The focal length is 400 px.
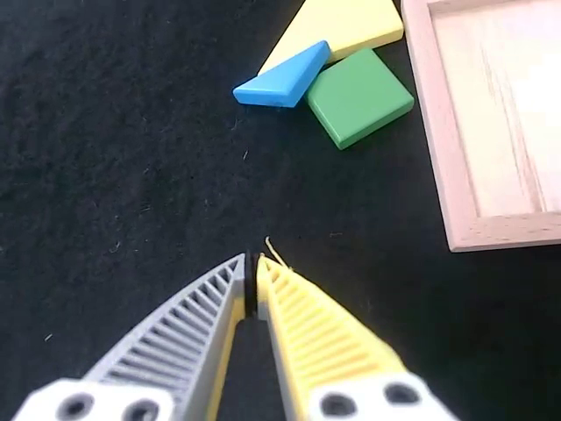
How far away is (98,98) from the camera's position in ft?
0.683

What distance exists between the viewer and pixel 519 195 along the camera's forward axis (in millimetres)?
150

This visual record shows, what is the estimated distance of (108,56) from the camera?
0.708ft

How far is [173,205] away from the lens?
18.0 cm

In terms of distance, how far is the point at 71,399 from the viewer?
72 mm

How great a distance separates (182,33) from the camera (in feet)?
0.691

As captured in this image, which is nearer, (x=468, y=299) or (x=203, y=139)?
(x=468, y=299)

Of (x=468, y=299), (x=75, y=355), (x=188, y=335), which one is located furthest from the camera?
(x=75, y=355)

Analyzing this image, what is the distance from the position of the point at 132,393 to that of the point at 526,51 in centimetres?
19.0

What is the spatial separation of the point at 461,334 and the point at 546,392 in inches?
1.24

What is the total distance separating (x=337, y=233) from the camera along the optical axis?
0.162 meters

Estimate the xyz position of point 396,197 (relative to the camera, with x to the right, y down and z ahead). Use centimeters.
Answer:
(5.1, -0.3, 16.2)

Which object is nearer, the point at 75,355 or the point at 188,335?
the point at 188,335

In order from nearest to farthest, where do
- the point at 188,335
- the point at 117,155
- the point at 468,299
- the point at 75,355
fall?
the point at 188,335 → the point at 468,299 → the point at 75,355 → the point at 117,155

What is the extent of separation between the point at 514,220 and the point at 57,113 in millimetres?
218

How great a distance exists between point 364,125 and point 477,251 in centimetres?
6.5

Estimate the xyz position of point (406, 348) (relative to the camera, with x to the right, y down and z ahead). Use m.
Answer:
(0.049, 0.052, 0.145)

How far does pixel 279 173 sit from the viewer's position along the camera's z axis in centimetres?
17.4

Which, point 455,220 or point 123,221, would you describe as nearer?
point 455,220

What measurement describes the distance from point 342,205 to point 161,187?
0.083 m

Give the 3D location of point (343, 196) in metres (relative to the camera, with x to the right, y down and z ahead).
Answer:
(0.030, -0.003, 0.166)

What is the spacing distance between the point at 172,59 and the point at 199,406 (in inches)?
6.88

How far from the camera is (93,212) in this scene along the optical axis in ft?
0.614
